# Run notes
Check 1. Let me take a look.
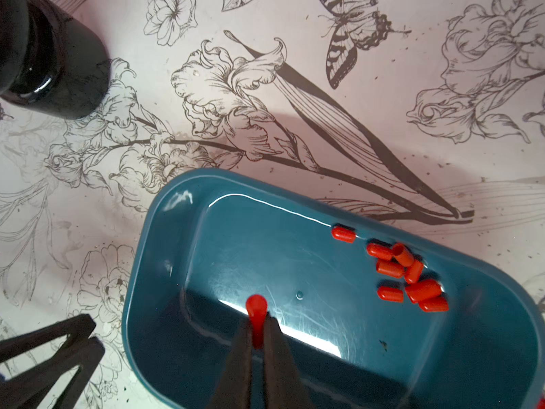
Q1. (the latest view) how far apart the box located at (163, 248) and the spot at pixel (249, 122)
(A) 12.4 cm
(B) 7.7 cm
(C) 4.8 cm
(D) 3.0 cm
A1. (A) 12.4 cm

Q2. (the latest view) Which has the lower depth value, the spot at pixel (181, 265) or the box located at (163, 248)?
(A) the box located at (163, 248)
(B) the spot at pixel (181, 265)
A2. (A) the box located at (163, 248)

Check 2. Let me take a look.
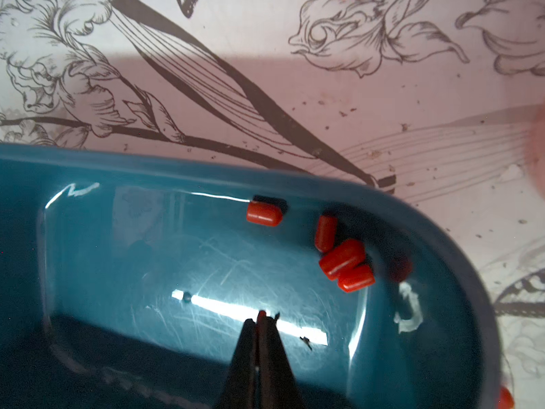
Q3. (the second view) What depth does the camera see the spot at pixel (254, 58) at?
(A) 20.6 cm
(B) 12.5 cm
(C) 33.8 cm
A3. (B) 12.5 cm

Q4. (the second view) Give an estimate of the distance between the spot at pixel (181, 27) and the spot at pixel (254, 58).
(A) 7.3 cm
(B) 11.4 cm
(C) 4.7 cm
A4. (C) 4.7 cm

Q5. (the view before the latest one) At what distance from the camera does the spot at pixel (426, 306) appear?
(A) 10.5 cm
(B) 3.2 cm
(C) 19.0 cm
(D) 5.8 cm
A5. (C) 19.0 cm

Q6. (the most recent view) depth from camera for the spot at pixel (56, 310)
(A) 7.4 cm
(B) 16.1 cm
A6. (B) 16.1 cm

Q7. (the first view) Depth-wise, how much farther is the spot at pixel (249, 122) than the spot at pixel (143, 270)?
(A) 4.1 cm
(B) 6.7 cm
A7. (A) 4.1 cm

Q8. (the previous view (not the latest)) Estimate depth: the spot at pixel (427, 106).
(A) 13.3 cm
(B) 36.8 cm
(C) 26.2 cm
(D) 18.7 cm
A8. (D) 18.7 cm

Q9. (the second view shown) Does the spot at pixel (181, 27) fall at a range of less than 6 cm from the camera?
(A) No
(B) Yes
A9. (A) No

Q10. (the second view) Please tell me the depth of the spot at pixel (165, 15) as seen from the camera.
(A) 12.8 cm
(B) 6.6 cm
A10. (A) 12.8 cm

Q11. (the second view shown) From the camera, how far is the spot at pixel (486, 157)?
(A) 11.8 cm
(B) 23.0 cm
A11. (A) 11.8 cm

